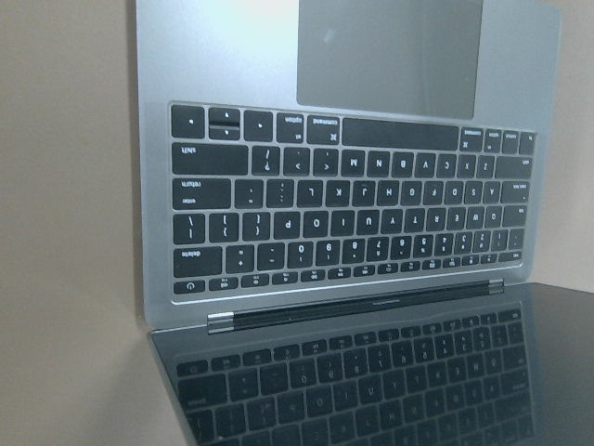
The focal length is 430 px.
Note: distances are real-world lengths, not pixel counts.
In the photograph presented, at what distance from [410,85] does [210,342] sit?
0.201 metres

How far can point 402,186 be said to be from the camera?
28.9cm

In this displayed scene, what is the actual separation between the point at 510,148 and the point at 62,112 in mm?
299

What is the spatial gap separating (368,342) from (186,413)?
10.7 centimetres

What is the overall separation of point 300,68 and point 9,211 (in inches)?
6.56

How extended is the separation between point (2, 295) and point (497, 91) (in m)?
0.333

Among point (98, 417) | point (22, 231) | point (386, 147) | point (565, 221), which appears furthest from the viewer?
point (565, 221)

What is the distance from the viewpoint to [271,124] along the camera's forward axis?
0.801ft

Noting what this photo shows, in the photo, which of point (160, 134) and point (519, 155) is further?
point (519, 155)

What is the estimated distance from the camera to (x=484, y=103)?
310mm

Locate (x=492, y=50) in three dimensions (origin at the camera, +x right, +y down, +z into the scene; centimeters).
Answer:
(13.8, -12.4, 30.5)

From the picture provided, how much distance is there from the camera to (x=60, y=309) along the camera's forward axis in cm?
22.2

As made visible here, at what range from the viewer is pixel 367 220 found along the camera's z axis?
282 millimetres

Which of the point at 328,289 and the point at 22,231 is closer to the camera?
the point at 22,231

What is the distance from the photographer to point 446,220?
312 millimetres

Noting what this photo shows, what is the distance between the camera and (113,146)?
0.718ft

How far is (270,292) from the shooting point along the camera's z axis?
262mm

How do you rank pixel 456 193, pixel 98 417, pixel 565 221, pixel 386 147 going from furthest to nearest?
pixel 565 221 > pixel 456 193 > pixel 386 147 > pixel 98 417

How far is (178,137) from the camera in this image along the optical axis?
225 millimetres

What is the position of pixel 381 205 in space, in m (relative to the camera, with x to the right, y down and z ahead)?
(0.056, -0.013, 0.285)

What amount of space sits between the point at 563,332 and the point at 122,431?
10.87 inches

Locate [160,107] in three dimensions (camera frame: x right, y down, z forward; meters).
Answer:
(-0.070, -0.060, 0.219)

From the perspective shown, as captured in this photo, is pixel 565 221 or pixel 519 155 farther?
pixel 565 221
